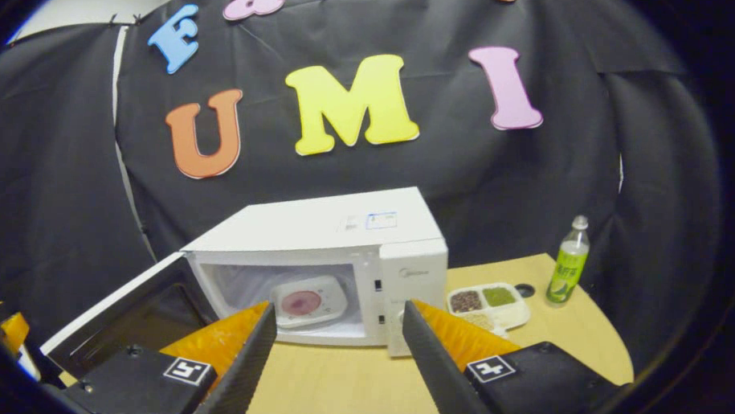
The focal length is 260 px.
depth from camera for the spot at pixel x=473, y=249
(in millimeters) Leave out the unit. 759
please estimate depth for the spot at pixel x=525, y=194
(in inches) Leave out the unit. 27.1
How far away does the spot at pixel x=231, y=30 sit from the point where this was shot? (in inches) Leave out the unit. 22.4
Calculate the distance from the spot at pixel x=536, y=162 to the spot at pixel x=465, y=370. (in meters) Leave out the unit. 0.790
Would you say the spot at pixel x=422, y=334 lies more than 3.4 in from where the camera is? yes
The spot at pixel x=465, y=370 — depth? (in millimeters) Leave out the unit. 73
